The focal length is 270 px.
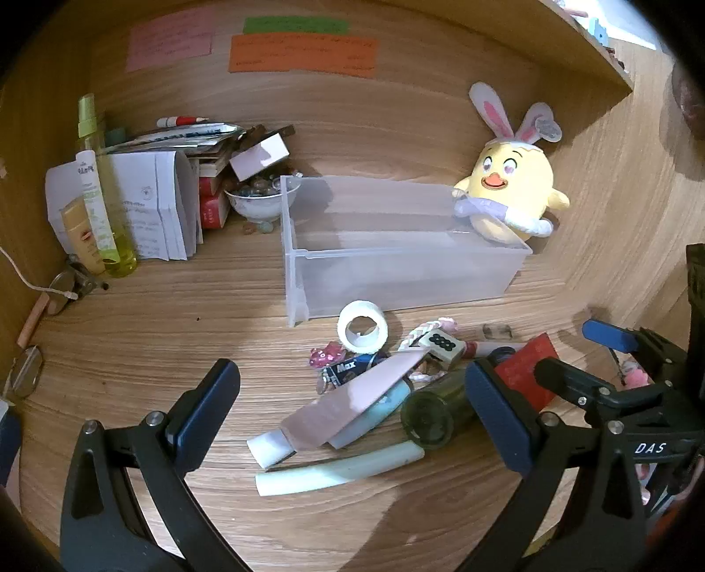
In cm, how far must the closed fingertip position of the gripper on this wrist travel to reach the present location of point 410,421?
6.8

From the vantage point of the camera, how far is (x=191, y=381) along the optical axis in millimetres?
173

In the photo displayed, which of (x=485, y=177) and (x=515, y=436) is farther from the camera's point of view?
(x=485, y=177)

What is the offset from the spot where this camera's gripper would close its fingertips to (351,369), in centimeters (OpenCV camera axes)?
(0.0, 2.9, 6.7)

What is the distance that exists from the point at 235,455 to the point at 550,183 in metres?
0.493

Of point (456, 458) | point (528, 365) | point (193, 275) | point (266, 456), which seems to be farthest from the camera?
point (193, 275)

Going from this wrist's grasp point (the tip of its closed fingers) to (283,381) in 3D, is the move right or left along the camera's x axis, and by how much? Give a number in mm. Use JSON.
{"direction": "left", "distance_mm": 51}

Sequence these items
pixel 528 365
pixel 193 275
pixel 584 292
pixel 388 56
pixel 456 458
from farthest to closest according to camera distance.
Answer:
pixel 584 292 > pixel 388 56 > pixel 193 275 > pixel 528 365 > pixel 456 458

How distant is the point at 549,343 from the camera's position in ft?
0.641

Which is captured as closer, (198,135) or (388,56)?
(198,135)

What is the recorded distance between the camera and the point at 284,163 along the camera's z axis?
0.375 meters

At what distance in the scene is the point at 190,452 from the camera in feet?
0.189

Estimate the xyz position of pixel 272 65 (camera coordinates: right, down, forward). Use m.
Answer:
(-0.111, -0.306, 0.273)

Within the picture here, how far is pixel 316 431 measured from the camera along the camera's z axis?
147 mm

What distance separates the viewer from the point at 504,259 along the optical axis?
9.69 inches

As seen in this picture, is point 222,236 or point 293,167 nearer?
point 222,236

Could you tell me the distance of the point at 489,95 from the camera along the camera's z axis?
0.320 m

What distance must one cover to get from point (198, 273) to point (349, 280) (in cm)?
17.5

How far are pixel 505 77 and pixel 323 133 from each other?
34.9cm

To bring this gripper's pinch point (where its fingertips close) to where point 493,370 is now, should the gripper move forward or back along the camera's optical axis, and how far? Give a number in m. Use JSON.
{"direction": "back", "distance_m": 0.039}

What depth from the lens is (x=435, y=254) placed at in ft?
0.713

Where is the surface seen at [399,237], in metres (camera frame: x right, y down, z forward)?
(0.067, -0.065, 0.368)

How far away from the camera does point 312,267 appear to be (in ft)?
0.637

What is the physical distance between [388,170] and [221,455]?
441mm

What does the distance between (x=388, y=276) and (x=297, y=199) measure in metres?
0.165

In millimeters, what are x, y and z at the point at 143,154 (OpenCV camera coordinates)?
(-206, -129, 185)

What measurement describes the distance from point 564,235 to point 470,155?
0.221 m
